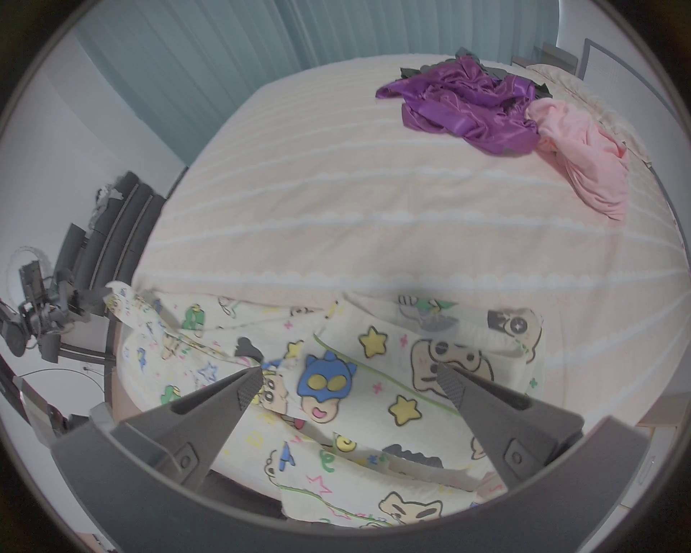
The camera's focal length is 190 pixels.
Where along the depth axis is the point at column 366, row 194, counting from the camera (mm)? Tell me briefly.
Looks like 213 mm.
Where along the depth axis is the point at column 460, row 246, counting from the camera (mm)? Answer in a sentence.
It's about 165 mm away.
In terms of distance from the camera, does the point at column 391, row 417 exceed the point at column 373, row 147? True or false?
False.
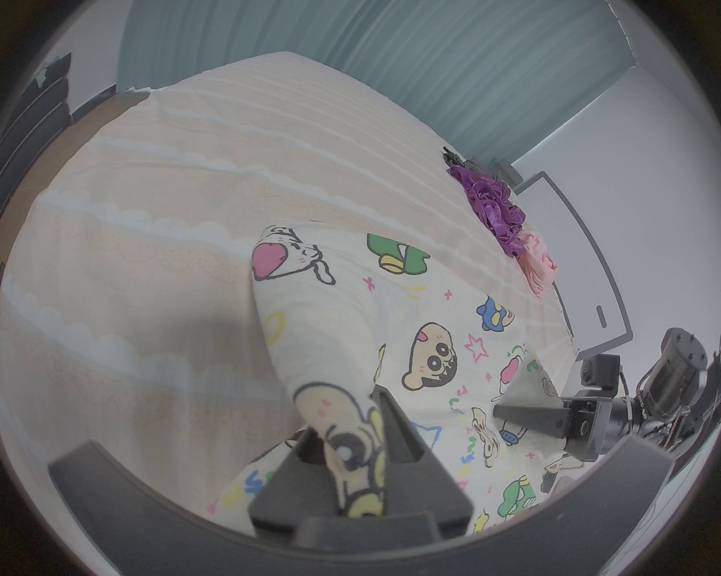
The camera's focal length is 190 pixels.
Where along the depth axis is the point at column 286, row 410, counting from the camera (mm)? Tell me briefly.
Looks like 80 mm.
Where along the depth axis is the point at column 406, row 161, counting from the camera (mm)? Answer in a sentence.
It's about 317 mm away.
In terms of distance from the camera, does the point at column 376, row 115 exceed the point at column 184, row 284? True or false?
True.
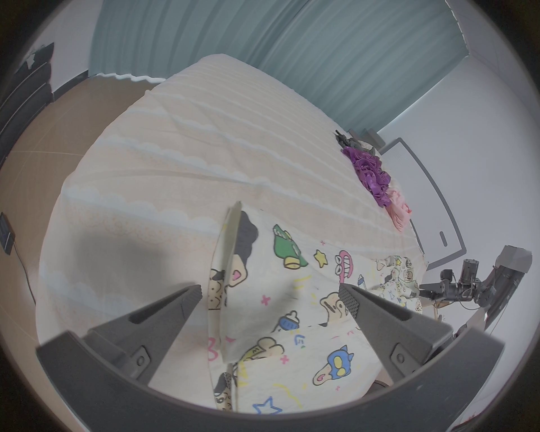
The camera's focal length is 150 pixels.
Where along the depth axis is the point at column 384, row 107, counting from the camera (mm)? Tell me briefly.
Looks like 1209 mm.
Where along the depth axis is the point at column 282, row 160, counting from the camera (mm)? Answer in a sentence.
It's about 247 mm away.
In terms of distance from the camera, does the point at column 346, row 113 exceed the point at column 298, row 217? True or false?
True.
